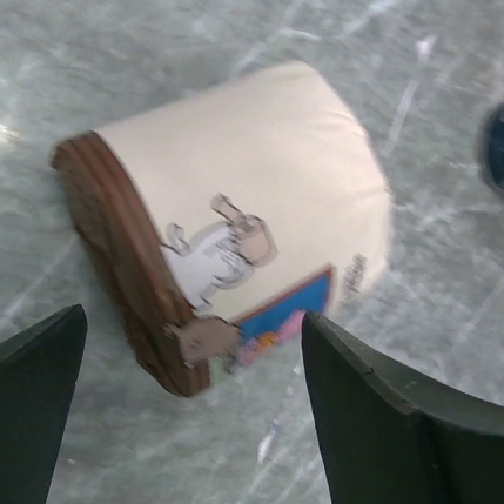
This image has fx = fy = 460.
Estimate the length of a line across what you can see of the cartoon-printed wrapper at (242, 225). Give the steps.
Real span ≈ 10.3 cm
Opposite edges: (184, 100), (294, 336)
Span in the image = √((294 - 184)² + (336 - 100)²) = 260 px
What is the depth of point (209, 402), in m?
0.284
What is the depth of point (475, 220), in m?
0.374
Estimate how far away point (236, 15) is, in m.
0.257
